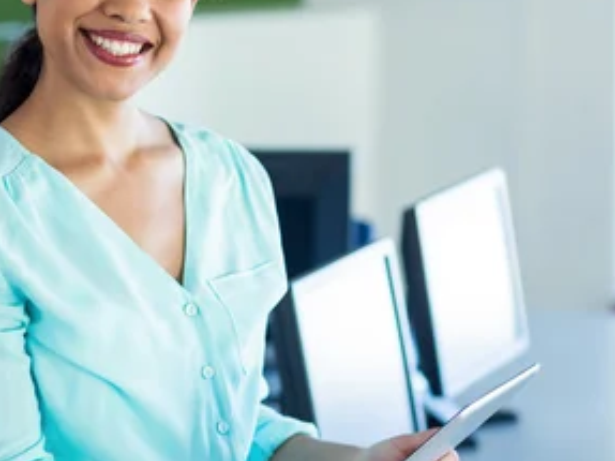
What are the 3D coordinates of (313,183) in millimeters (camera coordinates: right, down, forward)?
(10, -72, 3195)

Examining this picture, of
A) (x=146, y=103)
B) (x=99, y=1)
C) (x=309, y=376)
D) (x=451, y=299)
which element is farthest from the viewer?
(x=146, y=103)

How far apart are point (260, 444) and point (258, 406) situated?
44 mm

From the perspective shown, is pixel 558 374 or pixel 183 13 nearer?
pixel 183 13

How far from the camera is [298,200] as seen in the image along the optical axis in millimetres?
3197

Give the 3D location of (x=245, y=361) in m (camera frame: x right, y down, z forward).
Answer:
(-0.06, 0.12, 1.88)

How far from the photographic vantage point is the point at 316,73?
5769 millimetres

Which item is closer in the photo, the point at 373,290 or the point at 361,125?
the point at 373,290

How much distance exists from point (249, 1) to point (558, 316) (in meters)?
3.16

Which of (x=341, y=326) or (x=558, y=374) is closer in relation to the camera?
(x=341, y=326)

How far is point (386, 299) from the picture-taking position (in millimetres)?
2677

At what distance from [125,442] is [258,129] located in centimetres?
390

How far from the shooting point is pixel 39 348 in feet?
5.81

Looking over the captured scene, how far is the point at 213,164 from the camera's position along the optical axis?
1953 millimetres

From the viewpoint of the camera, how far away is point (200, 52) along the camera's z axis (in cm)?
544

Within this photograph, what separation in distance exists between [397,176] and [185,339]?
4120 millimetres

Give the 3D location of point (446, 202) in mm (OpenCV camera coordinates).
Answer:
(198, -40, 2987)

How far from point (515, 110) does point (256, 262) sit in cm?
372

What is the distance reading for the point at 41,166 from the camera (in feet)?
5.91

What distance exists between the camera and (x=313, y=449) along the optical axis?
76.1 inches

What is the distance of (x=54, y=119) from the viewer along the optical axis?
6.06 ft

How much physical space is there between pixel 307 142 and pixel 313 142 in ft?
0.10

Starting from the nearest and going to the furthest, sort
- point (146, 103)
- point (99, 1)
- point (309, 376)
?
point (99, 1) < point (309, 376) < point (146, 103)
